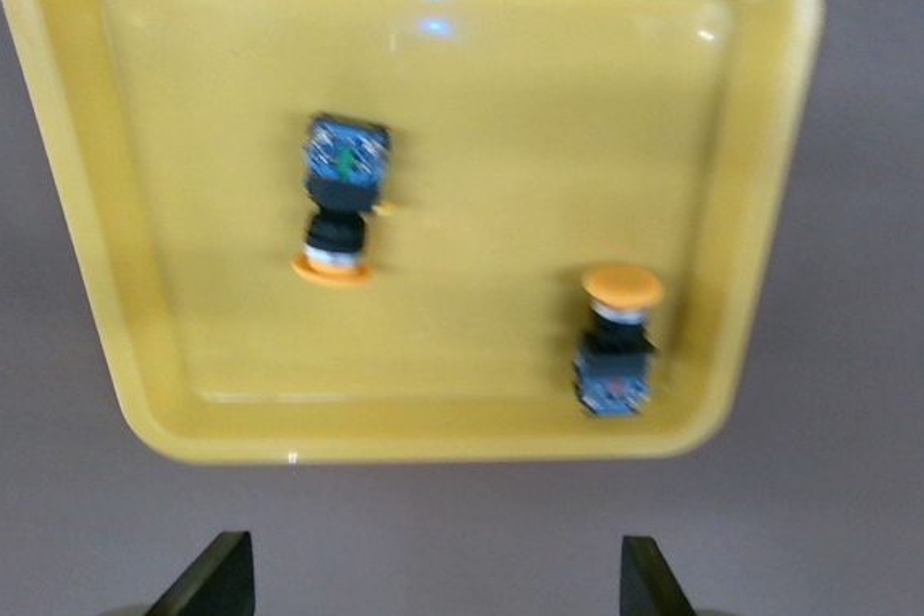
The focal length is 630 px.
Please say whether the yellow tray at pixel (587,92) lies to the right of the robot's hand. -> yes
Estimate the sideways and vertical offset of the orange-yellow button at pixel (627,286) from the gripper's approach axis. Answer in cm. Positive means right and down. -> +8.6, -5.8
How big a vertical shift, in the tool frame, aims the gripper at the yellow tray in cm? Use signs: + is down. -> -15.3
